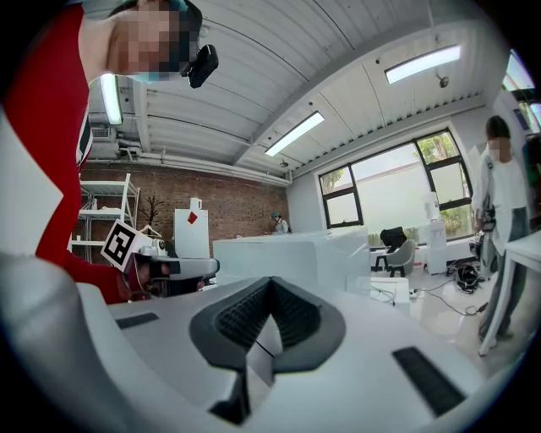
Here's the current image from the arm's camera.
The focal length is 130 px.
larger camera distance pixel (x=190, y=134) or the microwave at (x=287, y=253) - pixel (x=190, y=134)
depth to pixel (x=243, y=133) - 208 cm
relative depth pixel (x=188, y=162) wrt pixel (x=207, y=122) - 40 cm
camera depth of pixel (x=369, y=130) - 200 cm
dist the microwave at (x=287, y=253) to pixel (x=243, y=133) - 251 cm
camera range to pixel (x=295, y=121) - 190 cm
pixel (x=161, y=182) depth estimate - 198 cm
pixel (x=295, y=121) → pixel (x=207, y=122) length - 147 cm
